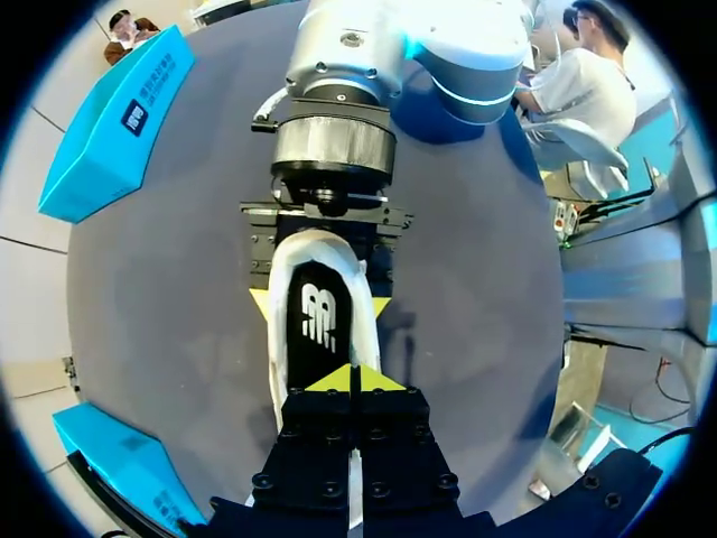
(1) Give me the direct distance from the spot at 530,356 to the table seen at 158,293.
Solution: 50.6 cm
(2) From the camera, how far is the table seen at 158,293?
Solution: 23.0 cm
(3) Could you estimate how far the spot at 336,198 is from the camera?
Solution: 12.1 cm
